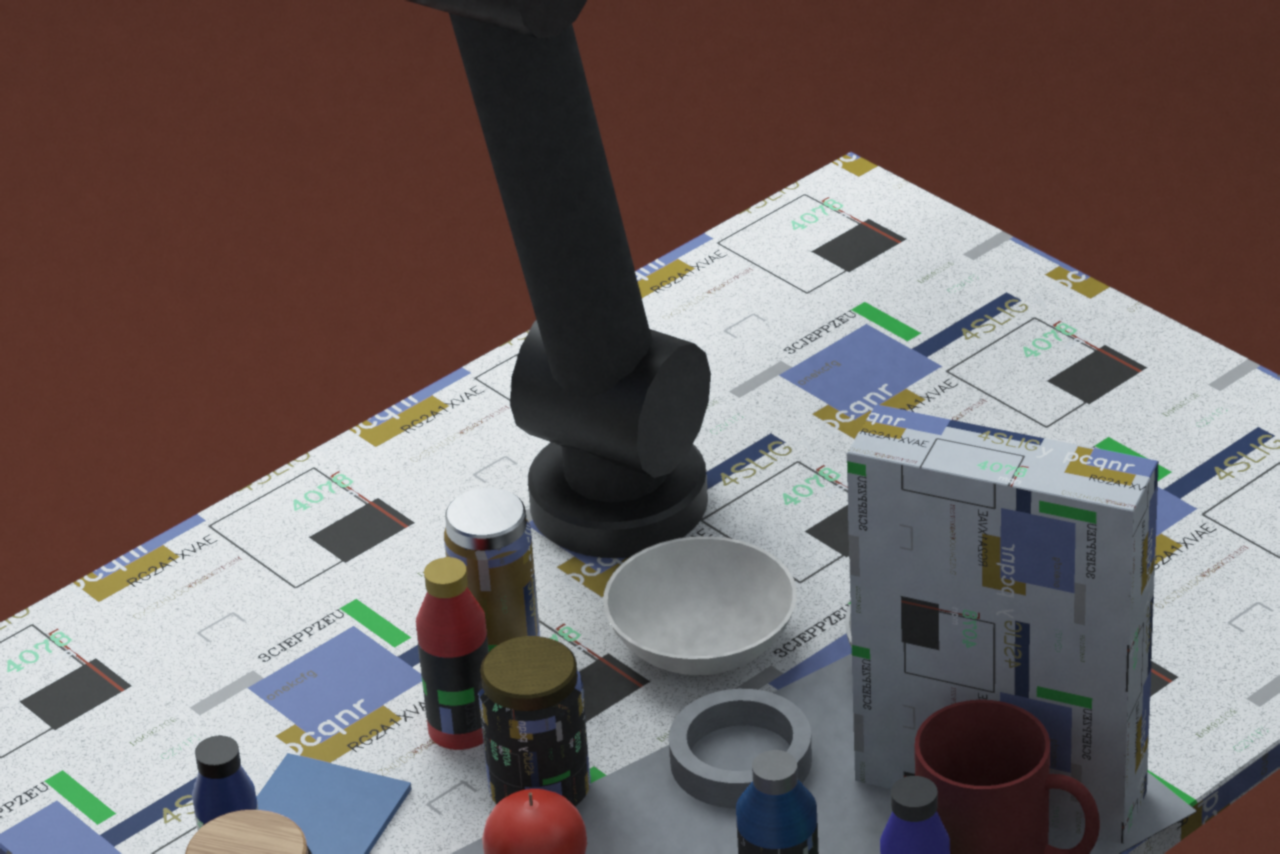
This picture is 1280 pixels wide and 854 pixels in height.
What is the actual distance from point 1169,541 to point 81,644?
32.55 inches

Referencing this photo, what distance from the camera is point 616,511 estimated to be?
113.14 inches

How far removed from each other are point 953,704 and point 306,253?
2.527m

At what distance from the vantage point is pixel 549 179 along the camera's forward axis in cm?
265.0

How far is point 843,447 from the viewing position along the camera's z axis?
2982 millimetres

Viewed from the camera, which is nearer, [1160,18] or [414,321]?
[414,321]

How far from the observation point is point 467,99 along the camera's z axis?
17.223 feet

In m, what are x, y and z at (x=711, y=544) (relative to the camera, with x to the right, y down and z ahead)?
(0.054, 0.088, 2.826)

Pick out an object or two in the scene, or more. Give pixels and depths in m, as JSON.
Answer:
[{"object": "tile", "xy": [333, 803], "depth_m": 2.667}, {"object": "bottle", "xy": [776, 809], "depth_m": 2.496}]

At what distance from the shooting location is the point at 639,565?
2815 millimetres

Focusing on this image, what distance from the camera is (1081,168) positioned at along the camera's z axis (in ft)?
16.485

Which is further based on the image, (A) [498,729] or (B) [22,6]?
(B) [22,6]

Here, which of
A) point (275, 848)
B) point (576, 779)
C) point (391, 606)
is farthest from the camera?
point (391, 606)

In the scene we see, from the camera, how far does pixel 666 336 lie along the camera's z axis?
2.844 metres

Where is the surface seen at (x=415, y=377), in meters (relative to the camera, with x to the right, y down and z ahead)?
(-0.281, -0.062, 4.721)

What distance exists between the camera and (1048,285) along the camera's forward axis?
314.7cm

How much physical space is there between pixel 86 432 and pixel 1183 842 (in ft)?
4.922

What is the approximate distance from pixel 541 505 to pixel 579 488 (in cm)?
3.2
